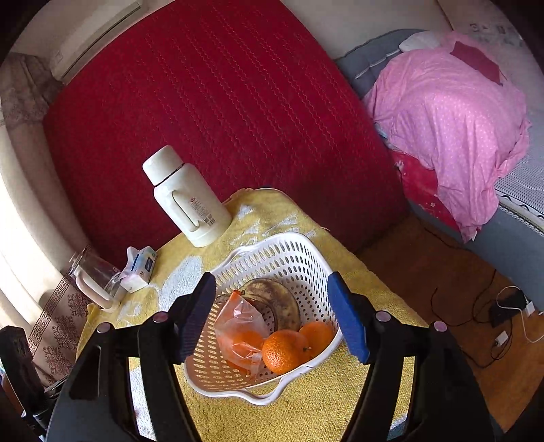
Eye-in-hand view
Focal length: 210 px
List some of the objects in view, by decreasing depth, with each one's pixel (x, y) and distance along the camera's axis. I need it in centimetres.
tissue pack: [137, 274]; 45.8 cm
white thermos bottle: [180, 189]; 41.3 cm
white plastic basket: [291, 259]; 25.2 cm
brown banana: [284, 306]; 21.3 cm
clear plastic bag: [240, 330]; 17.5 cm
orange fruit: [319, 335]; 16.5 cm
orange fruit: [239, 347]; 16.1 cm
orange fruit: [284, 350]; 13.6 cm

